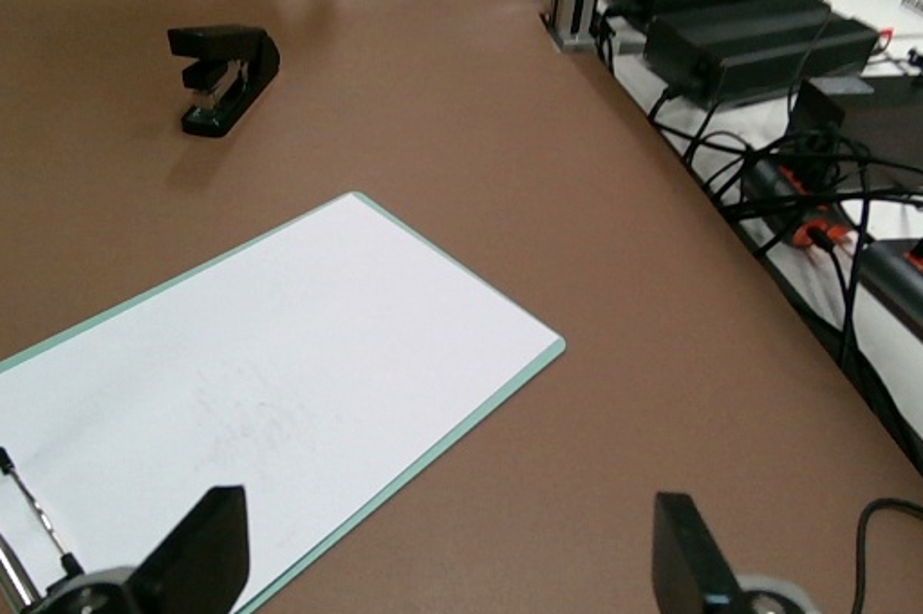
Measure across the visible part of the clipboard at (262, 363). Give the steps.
True span ≈ 30.2 cm
Edges: (22, 561), (418, 235)
Apparent span = √((418 − 22)² + (561 − 235)²) = 513 px
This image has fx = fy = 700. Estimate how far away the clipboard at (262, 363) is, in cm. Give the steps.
Distance from the camera = focal length × true span ÷ apparent span = 700 × 30.2 ÷ 513 = 41.2 cm
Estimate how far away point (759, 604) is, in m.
0.105
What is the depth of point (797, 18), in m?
0.793
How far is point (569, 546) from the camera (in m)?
0.358
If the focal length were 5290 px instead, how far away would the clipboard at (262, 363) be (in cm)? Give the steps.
Distance from the camera = focal length × true span ÷ apparent span = 5290 × 30.2 ÷ 513 = 311.4 cm
